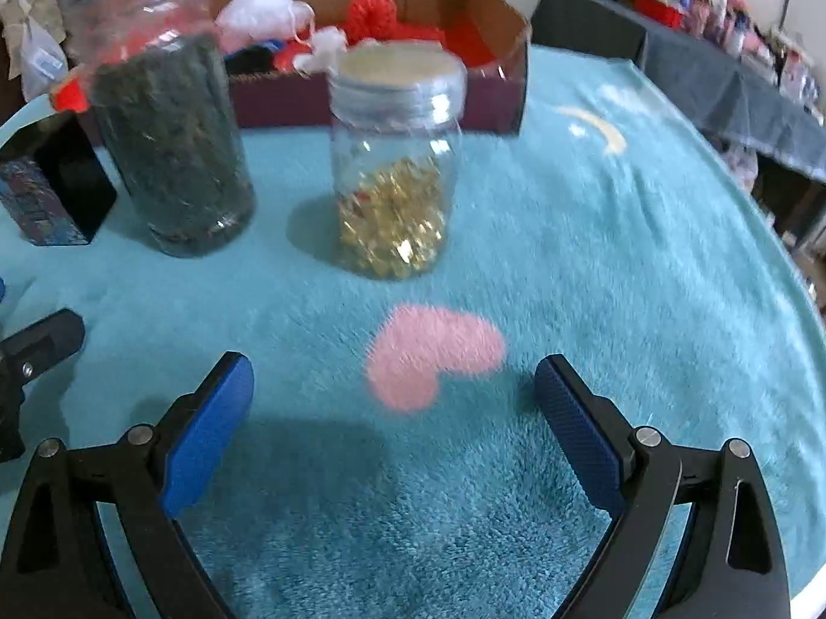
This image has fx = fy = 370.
For this image, determine the depth of the tall jar at <140, 23>. No need to be exact. Write numbers in words. -> eight centimetres
Distance of the small jar at <396, 96> from the lens? No need to be exact. Write numbers in words. -> nine centimetres
Width of the small jar at <396, 96> please. No need to be exact. Write numbers in words. -> four centimetres
Give me the direct distance from the tall jar at <140, 23> to the small jar at <396, 96>. No need to be exact. Write numbers in words. -> nine centimetres
